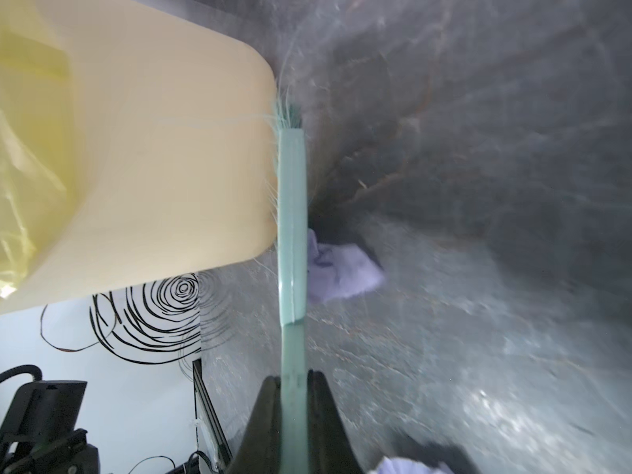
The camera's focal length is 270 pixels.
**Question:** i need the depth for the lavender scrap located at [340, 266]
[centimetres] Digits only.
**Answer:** 18.0

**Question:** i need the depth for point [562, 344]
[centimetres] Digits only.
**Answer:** 9.7

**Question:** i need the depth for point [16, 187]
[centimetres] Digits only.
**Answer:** 11.2

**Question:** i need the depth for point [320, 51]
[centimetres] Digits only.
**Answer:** 17.5

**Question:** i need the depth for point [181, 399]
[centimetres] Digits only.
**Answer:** 63.3

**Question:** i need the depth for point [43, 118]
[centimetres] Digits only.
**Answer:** 11.4

